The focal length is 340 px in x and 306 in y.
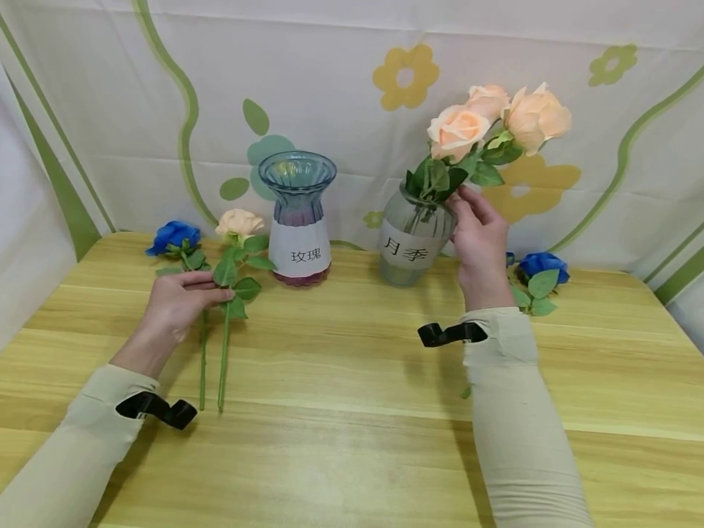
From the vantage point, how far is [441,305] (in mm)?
571

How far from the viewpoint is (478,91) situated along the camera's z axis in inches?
15.93

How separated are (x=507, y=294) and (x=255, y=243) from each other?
1.230ft

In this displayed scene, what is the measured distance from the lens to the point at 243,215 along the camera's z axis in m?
0.555

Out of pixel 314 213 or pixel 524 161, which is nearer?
pixel 314 213

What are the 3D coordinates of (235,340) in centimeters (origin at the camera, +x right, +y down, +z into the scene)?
(-16.8, 12.2, 47.8)

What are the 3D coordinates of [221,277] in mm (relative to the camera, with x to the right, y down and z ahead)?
(-188, 22, 477)

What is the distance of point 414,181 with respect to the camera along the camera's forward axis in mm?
480

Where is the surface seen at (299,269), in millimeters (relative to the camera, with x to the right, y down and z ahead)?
(-82, 10, 521)

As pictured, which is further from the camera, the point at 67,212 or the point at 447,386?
the point at 67,212

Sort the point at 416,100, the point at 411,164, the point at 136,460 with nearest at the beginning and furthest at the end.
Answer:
the point at 136,460, the point at 416,100, the point at 411,164

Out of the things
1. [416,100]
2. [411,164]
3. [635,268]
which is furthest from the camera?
[635,268]

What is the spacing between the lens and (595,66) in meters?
0.426

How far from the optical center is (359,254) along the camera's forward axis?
2.094ft

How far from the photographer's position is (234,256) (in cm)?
51.4

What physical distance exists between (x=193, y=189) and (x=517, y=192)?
0.531m

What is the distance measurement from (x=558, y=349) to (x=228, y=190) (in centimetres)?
58.4

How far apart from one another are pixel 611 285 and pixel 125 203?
89.8 centimetres

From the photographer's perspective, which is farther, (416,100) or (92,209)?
(92,209)

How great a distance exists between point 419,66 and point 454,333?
1.159 ft

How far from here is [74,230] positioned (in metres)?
0.553

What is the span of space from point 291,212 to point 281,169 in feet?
0.227

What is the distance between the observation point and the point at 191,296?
40.4 centimetres
